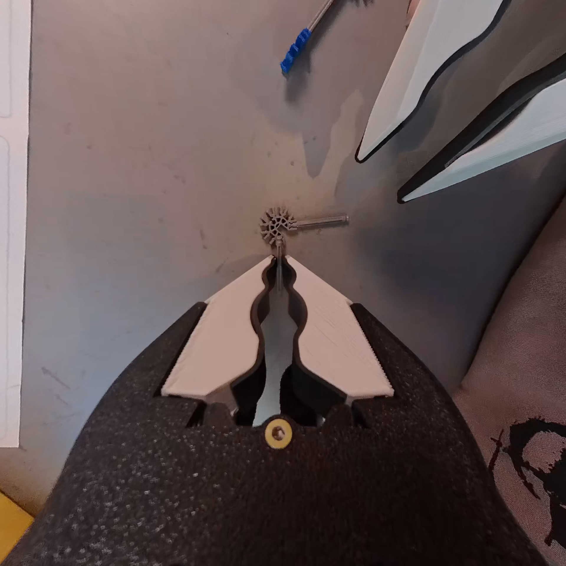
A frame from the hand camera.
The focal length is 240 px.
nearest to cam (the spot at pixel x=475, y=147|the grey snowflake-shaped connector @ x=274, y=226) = the spot at pixel x=475, y=147
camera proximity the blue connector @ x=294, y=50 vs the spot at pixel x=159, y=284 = the blue connector @ x=294, y=50
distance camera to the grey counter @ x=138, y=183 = 0.12 m
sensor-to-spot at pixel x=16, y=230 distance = 0.12 m
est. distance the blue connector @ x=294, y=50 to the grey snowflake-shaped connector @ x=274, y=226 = 0.08 m
